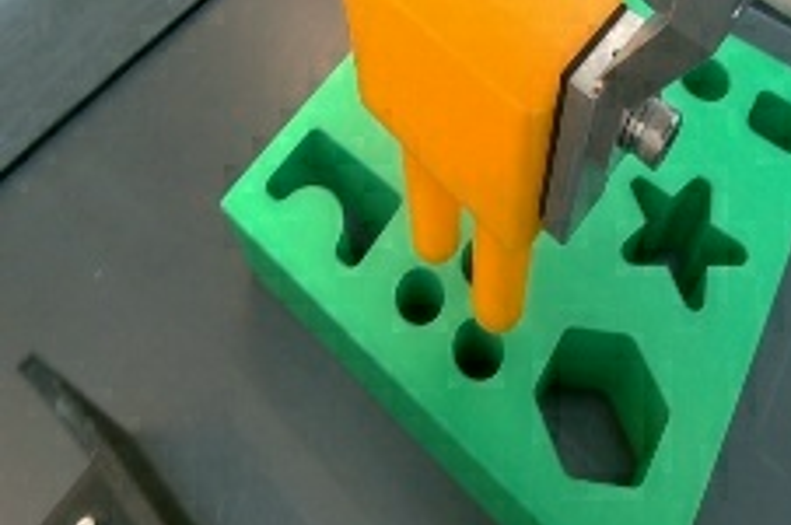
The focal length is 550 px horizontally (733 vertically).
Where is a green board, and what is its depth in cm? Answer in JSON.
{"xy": [593, 432], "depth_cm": 26.2}
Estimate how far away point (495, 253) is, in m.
0.161
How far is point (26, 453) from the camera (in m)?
0.267
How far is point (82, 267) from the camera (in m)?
0.312
